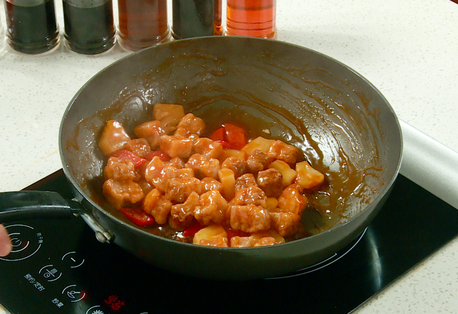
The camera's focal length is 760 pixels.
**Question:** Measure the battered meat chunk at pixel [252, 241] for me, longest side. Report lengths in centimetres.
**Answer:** About 4.0 centimetres.

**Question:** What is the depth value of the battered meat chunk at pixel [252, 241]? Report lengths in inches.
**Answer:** Somewhere near 25.9 inches.

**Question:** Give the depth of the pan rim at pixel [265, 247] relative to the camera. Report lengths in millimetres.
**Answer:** 570 millimetres.

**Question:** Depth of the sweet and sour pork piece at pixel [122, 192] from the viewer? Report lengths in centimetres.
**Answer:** 71.2 centimetres, roughly.

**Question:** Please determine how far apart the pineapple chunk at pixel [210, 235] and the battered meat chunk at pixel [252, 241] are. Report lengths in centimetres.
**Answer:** About 4.3 centimetres, straight-line.

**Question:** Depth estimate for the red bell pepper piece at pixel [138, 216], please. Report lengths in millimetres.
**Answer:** Roughly 715 millimetres.

